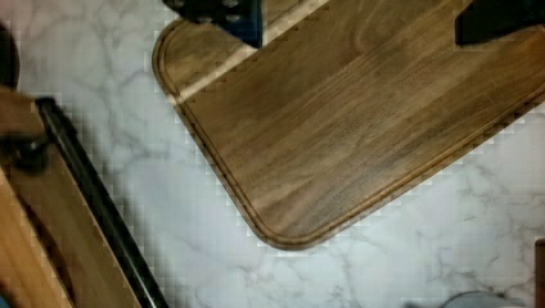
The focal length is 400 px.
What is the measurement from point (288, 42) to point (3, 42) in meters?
0.361

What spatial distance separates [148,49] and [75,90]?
0.105 metres

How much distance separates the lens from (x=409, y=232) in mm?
430

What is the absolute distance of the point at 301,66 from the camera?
0.445m

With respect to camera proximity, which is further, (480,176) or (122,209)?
(122,209)

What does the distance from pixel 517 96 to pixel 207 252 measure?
37.6cm

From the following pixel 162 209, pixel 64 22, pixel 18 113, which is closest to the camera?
pixel 18 113

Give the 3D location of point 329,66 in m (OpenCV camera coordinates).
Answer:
(0.057, -0.093, 0.441)

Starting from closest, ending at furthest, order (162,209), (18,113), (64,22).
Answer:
(18,113) < (162,209) < (64,22)

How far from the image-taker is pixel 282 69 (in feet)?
1.470

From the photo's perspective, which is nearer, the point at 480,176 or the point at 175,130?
the point at 480,176

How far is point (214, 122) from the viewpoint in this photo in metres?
0.453

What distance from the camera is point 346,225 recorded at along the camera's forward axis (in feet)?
1.407

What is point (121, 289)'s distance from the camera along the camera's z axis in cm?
41.6

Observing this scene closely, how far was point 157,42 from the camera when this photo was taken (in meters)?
0.480

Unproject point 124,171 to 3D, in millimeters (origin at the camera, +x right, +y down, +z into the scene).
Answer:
(-183, 26, 472)

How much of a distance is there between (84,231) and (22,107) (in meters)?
0.145

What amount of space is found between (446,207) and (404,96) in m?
0.127

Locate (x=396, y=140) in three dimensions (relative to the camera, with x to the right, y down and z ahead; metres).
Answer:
(0.127, -0.010, 0.427)

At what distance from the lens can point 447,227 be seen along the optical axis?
426 mm

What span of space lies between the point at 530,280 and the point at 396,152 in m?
0.192

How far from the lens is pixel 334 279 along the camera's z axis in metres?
0.434
